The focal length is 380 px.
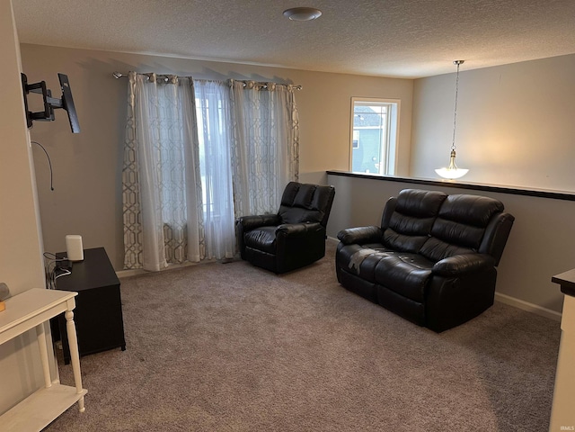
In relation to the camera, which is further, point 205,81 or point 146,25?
point 205,81

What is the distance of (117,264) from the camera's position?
4.28 m

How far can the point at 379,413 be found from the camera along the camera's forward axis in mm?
2068

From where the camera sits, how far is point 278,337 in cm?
290

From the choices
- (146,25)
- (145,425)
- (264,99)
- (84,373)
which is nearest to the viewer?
(145,425)

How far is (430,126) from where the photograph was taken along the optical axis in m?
5.92

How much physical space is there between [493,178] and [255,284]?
355 cm

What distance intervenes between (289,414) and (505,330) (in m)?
1.92

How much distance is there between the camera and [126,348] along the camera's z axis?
2.75 m

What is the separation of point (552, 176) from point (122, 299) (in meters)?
4.97

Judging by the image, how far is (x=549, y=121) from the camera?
444cm

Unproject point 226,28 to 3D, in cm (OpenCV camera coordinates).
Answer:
(-51, -157, 316)

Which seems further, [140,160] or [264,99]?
[264,99]

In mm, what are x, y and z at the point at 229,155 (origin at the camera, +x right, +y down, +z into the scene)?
(-713, -746, 4633)

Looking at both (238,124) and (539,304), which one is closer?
(539,304)

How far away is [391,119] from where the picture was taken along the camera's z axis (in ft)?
20.3

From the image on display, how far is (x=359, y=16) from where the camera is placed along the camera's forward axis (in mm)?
2854

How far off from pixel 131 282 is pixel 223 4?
2934 mm

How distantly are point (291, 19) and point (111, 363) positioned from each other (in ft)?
9.23

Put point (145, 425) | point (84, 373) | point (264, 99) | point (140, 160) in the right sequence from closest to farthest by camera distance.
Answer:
point (145, 425)
point (84, 373)
point (140, 160)
point (264, 99)

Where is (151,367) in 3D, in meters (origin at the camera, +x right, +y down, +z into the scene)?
(-0.91, 1.02, 2.53)

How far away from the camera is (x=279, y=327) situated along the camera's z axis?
10.0 ft

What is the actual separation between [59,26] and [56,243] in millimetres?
2089
